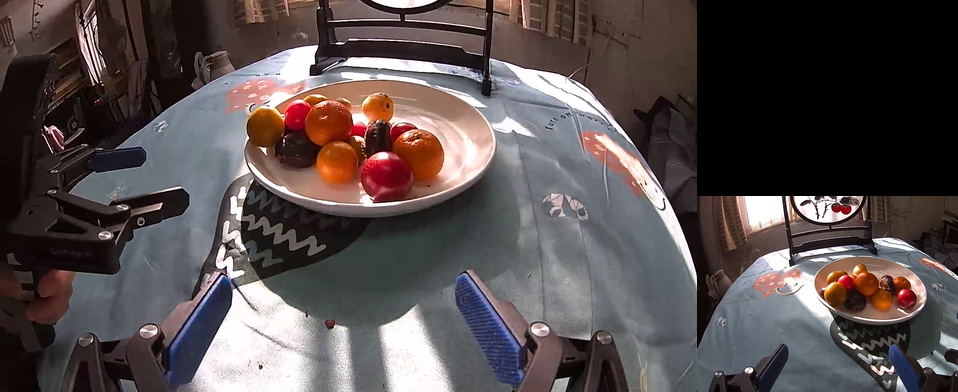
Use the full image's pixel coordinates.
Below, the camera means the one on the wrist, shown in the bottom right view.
Q: What's the depth to the big orange located at <866, 283>? A rough figure will do. Tell me briefly.
A: Measured from the camera, the big orange located at <866, 283> is 0.22 m away.
Q: How much jaw opening does the big orange located at <866, 283> require? A rough figure will do. Tell me briefly.
A: To grasp the big orange located at <866, 283>, the gripper must open about 0.04 m.
